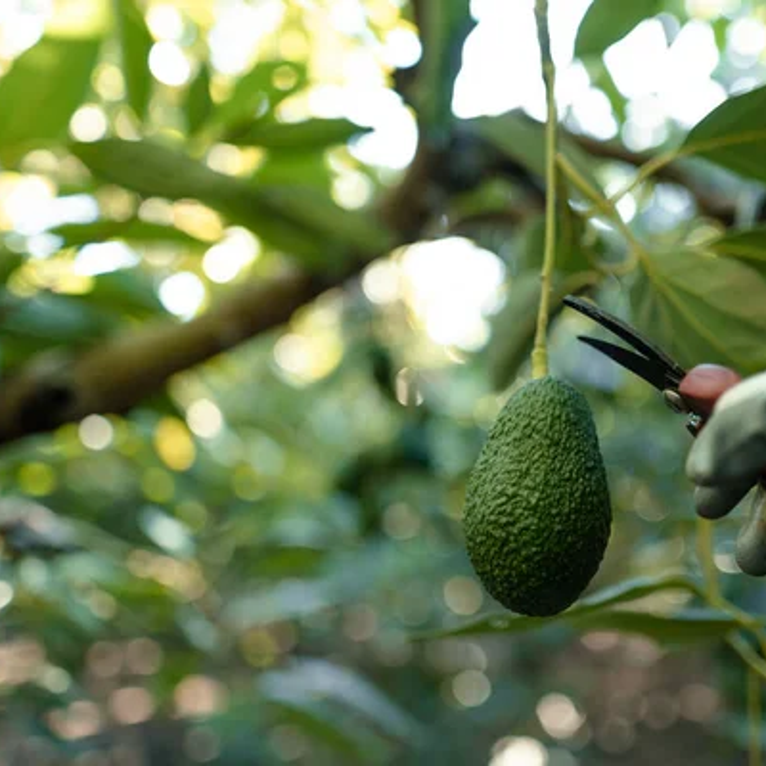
Is the gap between the camera and the green avocado fruit smaller than 100 cm?
Yes
Give the depth of the spot at (763, 355) relative to the camera. (in centimetres) A rough figure will do.
89
Depth reading at the spot at (740, 138)? (in centimetres) A rough figure will do.
86
what is distance of the spot at (705, 460) to the camera
(in centimetres) A rough figure will do.
59
From this vantage point, how far off is the spot at (755, 439)? (in centimetres) A rough figure will do.
57
Distance from the green avocado fruit at (539, 500) to the spot at (755, 439)? (in centimetres) A rough figure will do.
15
